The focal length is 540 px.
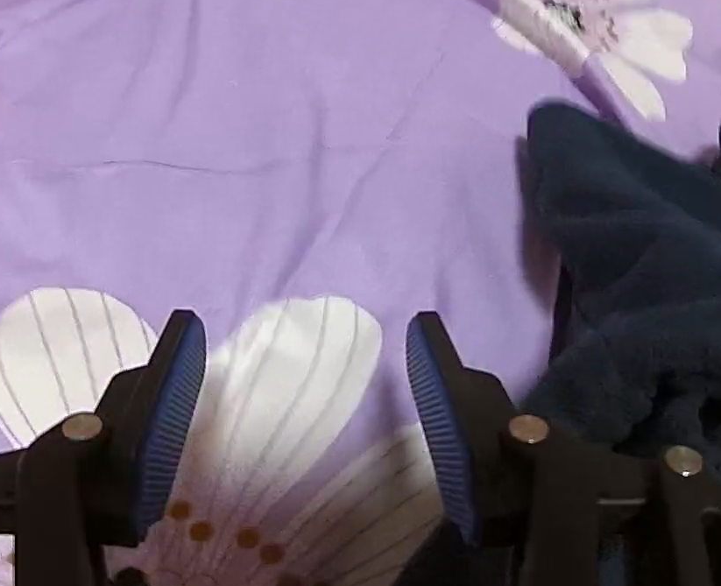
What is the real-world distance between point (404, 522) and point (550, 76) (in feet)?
0.884

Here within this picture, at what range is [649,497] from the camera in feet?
0.238

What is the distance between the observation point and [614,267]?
17.2 cm

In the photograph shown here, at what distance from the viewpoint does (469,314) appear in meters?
0.189

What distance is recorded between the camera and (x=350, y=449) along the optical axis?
152mm

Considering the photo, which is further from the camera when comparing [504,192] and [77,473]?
[504,192]

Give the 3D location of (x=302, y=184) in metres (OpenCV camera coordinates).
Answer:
(-0.023, -0.043, 0.208)

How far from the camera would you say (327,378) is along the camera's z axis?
6.44 inches

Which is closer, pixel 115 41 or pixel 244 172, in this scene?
pixel 244 172

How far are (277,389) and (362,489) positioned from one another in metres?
0.039

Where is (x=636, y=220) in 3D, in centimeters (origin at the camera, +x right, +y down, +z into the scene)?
(9.6, -2.1, 16.7)

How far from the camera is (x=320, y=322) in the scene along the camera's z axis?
0.573ft

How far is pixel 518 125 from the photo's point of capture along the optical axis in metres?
0.262

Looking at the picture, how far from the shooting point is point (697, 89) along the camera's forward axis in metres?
0.331

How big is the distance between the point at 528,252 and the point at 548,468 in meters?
0.148

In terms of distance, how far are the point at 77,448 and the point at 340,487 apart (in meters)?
0.086

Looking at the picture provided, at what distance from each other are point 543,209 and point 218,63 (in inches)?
6.81

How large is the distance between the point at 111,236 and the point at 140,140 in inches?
2.13

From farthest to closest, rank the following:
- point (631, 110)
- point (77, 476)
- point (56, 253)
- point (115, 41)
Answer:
point (631, 110) > point (115, 41) > point (56, 253) > point (77, 476)

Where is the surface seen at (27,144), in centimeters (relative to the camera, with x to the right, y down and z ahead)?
(-14.4, -5.9, 19.3)

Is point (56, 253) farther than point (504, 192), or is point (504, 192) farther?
point (504, 192)

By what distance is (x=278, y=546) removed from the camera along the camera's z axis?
0.431ft

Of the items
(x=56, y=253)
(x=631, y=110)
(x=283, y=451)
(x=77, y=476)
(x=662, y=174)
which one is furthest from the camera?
(x=631, y=110)
